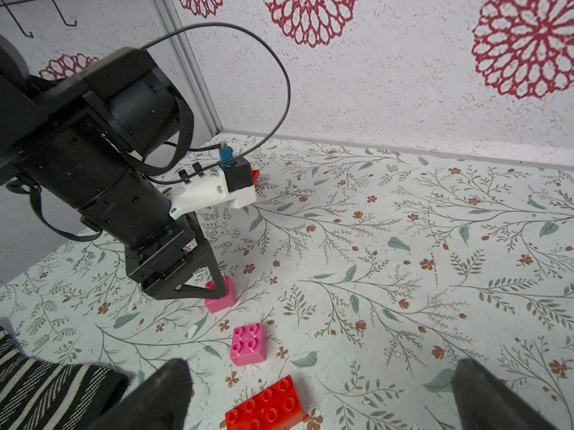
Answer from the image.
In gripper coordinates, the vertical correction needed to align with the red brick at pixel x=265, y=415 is 162 millimetres down.
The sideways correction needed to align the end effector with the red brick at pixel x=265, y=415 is 50 millimetres left.
